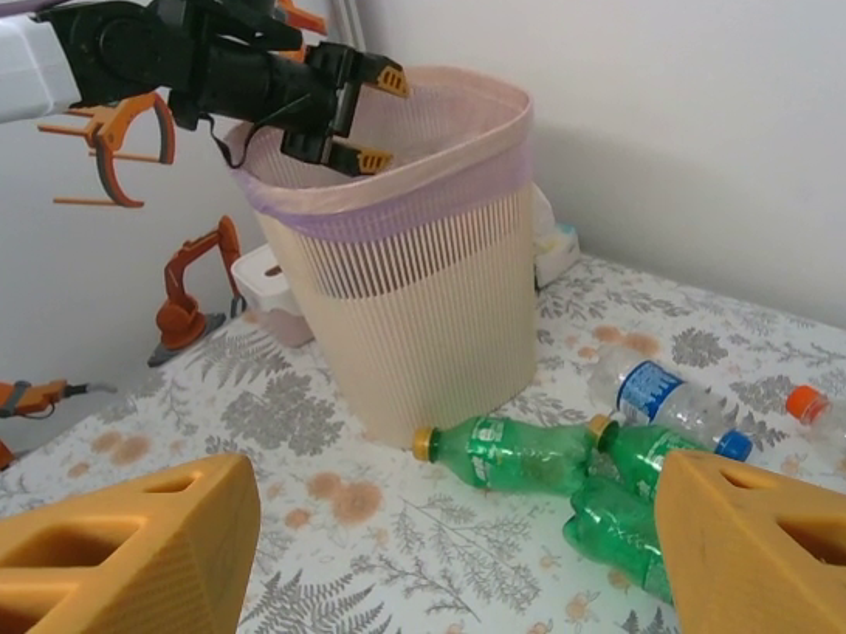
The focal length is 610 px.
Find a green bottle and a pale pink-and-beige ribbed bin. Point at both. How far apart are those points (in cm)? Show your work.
Green bottle: at (502, 454), depth ≈ 51.6 cm
Pale pink-and-beige ribbed bin: at (406, 261), depth ≈ 47.4 cm
Gap in the image plane ≈ 18.1 cm
Depth gap = 51.6 - 47.4 = 4.2 cm
Total distance = √(gap in the image plane² + depth gap²) = √(18.1² + 4.2²) = 18.6 cm
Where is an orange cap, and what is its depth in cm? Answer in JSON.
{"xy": [801, 400], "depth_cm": 52.6}
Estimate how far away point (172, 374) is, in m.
0.765
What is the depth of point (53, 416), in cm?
76.8
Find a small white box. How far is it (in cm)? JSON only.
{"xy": [261, 281], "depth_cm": 75.8}
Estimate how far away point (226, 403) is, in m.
0.702
